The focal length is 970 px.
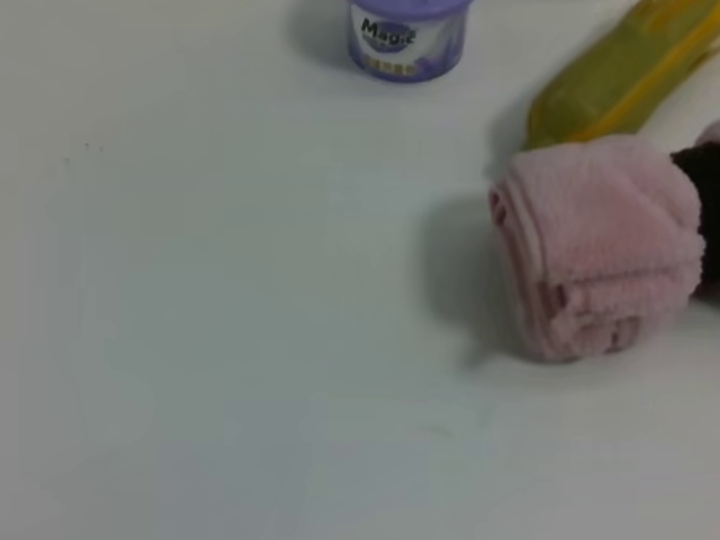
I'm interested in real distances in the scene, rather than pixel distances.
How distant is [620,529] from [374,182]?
0.210m

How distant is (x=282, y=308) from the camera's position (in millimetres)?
462

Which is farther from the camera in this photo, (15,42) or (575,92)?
(15,42)

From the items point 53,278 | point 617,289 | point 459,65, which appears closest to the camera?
point 617,289

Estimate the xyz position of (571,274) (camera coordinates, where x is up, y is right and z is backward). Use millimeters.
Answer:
(-2, 85, -397)

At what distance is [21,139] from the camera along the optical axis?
52.7cm

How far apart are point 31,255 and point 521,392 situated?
0.807 feet

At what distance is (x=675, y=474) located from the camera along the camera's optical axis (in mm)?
414

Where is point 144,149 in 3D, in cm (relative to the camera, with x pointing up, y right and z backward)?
(6.4, -11.5, -52.2)

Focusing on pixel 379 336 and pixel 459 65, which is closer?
pixel 379 336

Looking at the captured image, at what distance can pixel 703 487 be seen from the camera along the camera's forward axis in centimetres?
41.1

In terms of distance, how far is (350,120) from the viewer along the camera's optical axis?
53.4 centimetres

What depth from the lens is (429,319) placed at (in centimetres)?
45.8

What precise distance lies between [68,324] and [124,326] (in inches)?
1.05

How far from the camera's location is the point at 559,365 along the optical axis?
444 mm

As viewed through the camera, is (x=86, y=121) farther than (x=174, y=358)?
Yes

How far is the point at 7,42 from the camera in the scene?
1.876 ft

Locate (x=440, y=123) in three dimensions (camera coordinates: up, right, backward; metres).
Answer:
(0.079, 0.043, -0.532)

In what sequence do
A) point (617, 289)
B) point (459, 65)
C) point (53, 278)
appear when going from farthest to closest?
point (459, 65)
point (53, 278)
point (617, 289)

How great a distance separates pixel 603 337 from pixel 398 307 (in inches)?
3.77

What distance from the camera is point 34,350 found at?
1.471ft

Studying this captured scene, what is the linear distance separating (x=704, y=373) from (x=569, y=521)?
0.098 m

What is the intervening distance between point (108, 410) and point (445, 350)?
0.154m
